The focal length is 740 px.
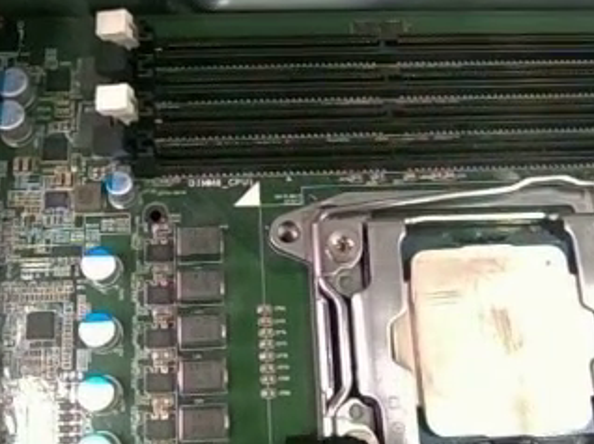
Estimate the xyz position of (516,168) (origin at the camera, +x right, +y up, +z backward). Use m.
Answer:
(0.056, 0.014, -0.192)

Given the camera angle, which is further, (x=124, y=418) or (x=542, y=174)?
(x=542, y=174)

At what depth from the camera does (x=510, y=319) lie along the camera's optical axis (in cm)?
17.4

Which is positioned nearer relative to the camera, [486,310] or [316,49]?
[486,310]

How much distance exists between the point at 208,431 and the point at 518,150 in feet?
0.34

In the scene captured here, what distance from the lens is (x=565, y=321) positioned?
0.18 meters

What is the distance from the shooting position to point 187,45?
0.19 metres

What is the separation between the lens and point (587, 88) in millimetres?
198

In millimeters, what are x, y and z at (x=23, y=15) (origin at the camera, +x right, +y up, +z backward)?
(-73, 55, -194)

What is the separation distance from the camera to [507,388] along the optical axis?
0.559 ft

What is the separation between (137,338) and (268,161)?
5.3 cm

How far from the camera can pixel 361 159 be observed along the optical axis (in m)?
0.19

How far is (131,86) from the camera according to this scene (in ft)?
0.58

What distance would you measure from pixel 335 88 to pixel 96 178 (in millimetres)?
65

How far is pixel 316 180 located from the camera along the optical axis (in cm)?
18.7

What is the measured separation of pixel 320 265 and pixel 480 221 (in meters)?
0.04
